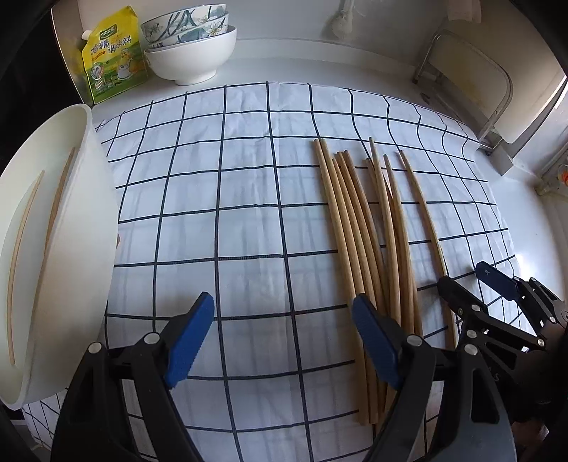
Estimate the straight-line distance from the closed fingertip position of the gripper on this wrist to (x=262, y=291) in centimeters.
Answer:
1.4

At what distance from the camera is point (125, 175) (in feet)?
0.541

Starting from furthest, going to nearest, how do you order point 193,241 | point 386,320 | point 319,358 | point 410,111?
point 410,111 → point 193,241 → point 319,358 → point 386,320

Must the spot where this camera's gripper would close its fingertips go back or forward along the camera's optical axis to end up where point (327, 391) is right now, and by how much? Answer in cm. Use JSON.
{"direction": "back", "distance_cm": 1.8}

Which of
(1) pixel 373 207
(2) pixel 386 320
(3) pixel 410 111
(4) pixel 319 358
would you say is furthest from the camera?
(3) pixel 410 111

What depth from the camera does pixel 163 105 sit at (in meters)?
0.190

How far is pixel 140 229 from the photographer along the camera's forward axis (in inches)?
5.71

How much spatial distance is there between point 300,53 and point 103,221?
1.302ft

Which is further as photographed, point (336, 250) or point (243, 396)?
point (336, 250)

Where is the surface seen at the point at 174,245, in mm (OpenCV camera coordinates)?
(-78, 5, 142)

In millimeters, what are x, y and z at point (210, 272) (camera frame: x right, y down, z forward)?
(-48, 22, 137)

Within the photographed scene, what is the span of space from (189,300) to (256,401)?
0.078m

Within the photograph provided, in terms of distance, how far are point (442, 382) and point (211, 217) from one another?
230 mm

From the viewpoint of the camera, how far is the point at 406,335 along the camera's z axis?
7.5cm

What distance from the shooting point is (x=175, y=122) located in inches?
7.43

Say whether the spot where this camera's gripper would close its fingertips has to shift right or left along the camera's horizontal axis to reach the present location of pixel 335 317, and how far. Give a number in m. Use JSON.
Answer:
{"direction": "right", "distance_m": 0.034}

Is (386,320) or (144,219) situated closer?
(386,320)

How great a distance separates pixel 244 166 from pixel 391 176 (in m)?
0.131

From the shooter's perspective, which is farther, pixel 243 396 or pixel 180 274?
pixel 180 274

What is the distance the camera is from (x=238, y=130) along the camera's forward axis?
0.625ft

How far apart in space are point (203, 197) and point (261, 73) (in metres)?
0.241

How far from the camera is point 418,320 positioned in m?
0.130

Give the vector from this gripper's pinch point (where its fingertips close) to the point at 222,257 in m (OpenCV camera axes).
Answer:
(-0.041, -0.022, 0.011)

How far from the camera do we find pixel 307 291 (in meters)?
0.138

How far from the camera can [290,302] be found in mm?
134

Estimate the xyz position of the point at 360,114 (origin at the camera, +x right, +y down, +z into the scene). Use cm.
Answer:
(8.8, -14.1, 20.9)

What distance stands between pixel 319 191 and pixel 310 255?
0.055 metres
